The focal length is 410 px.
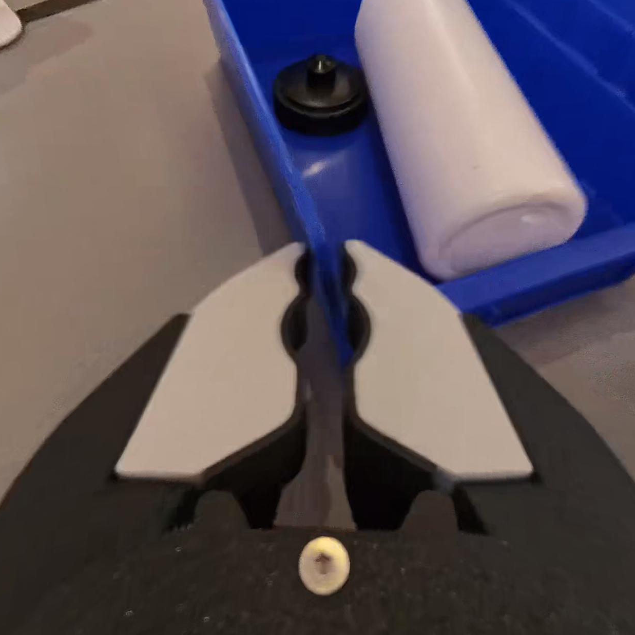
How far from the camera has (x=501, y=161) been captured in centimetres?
16.5

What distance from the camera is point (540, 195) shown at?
0.518 ft

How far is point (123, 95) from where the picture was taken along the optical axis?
0.935 ft

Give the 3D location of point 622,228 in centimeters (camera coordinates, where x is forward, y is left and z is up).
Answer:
(16.8, -12.9, 3.9)

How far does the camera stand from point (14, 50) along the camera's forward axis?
0.308m

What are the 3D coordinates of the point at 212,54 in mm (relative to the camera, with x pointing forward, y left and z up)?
(308, 82, 208)

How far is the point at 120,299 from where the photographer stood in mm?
214

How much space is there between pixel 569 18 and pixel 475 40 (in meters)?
0.073

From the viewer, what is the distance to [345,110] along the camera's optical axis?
0.817ft

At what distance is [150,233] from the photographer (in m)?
0.232

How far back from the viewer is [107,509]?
2.45 inches

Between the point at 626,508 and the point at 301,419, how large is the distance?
4.9cm

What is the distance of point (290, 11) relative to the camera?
28.4 cm

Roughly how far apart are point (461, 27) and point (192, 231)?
185mm

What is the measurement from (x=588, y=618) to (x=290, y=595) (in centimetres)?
3.2

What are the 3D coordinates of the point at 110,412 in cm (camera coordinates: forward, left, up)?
(7.5, 3.6, -1.6)

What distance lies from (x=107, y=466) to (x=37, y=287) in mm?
191
